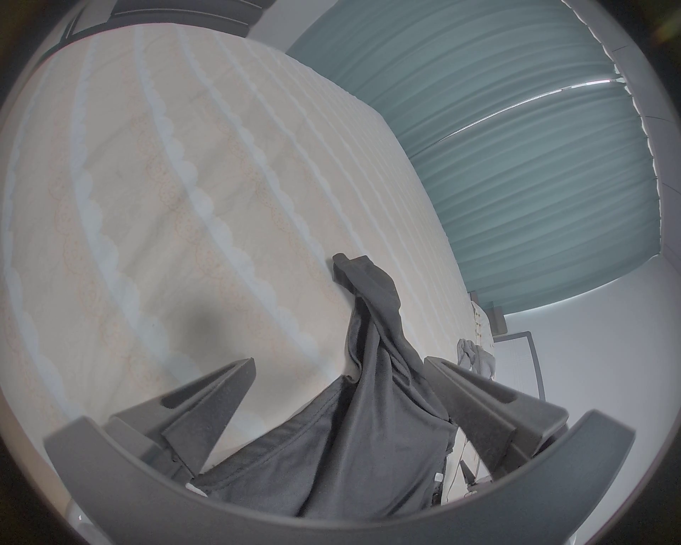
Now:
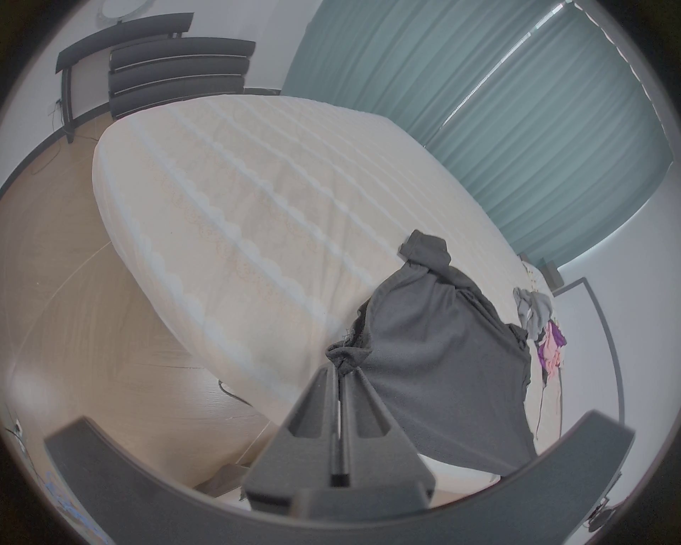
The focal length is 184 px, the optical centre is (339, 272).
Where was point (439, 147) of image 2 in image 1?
[426, 163]
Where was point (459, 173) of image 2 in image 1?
[437, 196]
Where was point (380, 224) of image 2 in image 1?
[277, 252]
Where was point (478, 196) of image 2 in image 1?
[449, 224]
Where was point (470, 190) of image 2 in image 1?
[442, 214]
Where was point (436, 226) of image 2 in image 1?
[390, 260]
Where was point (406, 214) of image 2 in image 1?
[345, 236]
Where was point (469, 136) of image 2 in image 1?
[460, 162]
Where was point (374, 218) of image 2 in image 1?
[266, 239]
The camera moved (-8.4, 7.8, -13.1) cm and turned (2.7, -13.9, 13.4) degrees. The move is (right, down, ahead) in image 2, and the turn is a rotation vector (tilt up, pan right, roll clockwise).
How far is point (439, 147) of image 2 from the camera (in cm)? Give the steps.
Same point in image 1: (426, 163)
Lens distortion: too large to triangulate
Depth by eye ≈ 121.4 cm
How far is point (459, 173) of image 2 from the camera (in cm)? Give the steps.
Same point in image 1: (437, 196)
Lens distortion: too large to triangulate
Depth by eye ≈ 125.4 cm
